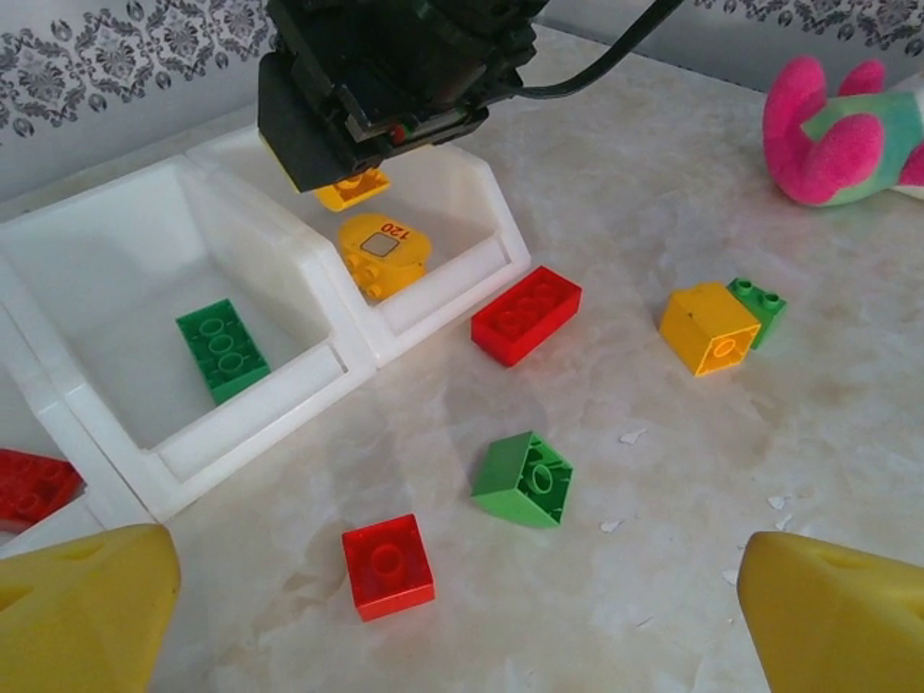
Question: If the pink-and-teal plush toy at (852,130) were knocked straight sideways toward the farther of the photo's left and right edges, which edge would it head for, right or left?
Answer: Left

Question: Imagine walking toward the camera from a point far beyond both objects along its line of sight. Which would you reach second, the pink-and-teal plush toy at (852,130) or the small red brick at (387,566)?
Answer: The small red brick

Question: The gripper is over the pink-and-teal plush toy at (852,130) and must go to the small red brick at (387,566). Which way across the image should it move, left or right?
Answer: Left

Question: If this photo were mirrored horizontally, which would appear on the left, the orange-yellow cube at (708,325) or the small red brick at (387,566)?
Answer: The orange-yellow cube

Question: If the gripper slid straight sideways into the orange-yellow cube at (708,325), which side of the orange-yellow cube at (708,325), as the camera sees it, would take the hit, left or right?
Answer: Left

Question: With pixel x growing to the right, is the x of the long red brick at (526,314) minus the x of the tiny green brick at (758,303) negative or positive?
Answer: Negative

